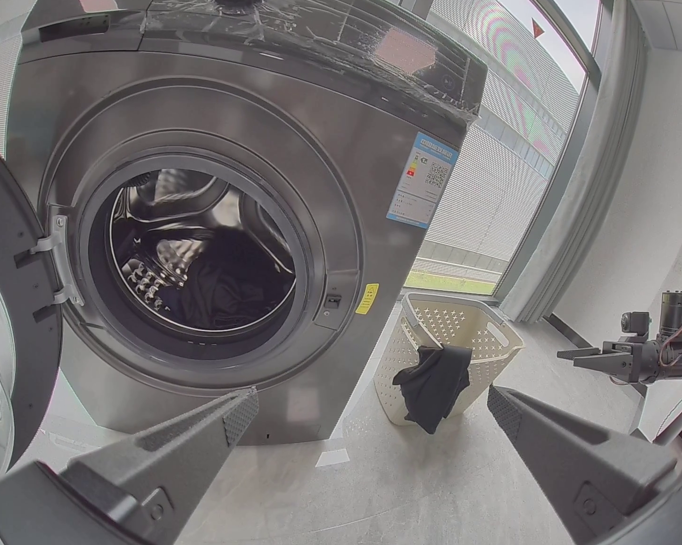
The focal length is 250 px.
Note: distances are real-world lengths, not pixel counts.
**Pixel (x=432, y=255) to pixel (x=203, y=392), how far?**
Best guess: 131.8 cm.

**What is the distance between the camera and pixel (x=494, y=470)?**
The depth is 54.5 cm.

**Tell me: pixel (x=203, y=392) or pixel (x=432, y=255), which is nearer the camera?**
Pixel (x=203, y=392) is closer to the camera.

**So which is further, pixel (x=469, y=201) or pixel (x=445, y=356)?**
Pixel (x=469, y=201), by depth.

**Tell me the distance between the camera and pixel (x=401, y=96).**
21.6 cm from the camera.

**Checking: how far is pixel (x=503, y=347) from my camera right now?**
Roughly 68.1 cm.

